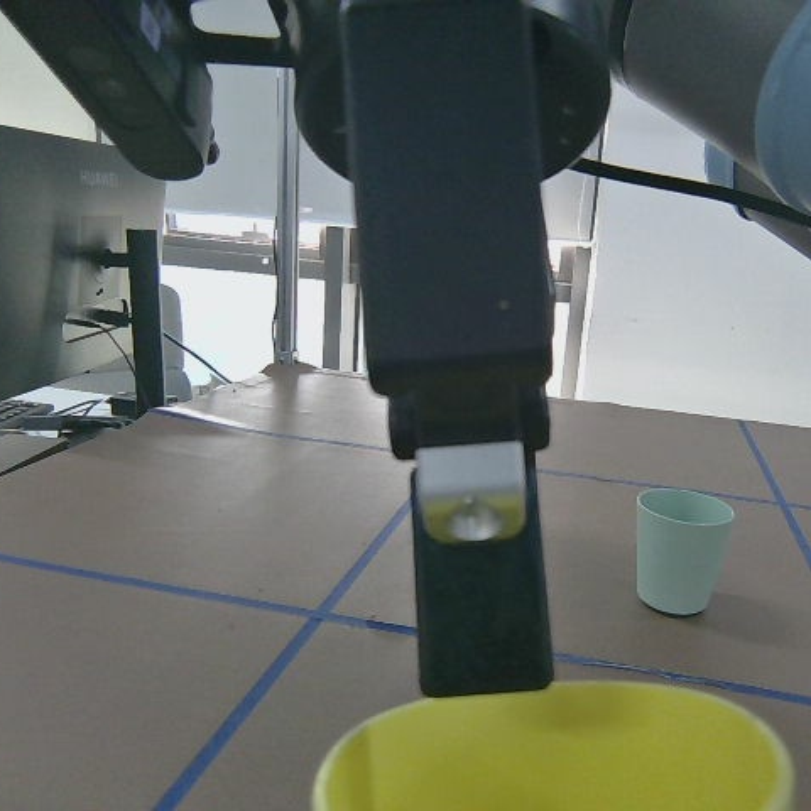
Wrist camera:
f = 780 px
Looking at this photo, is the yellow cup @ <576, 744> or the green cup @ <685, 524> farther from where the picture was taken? the green cup
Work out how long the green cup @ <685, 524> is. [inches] 4.0 inches
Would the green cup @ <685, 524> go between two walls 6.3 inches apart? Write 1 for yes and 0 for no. 1
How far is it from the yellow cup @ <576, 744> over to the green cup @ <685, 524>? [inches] 18.2 inches
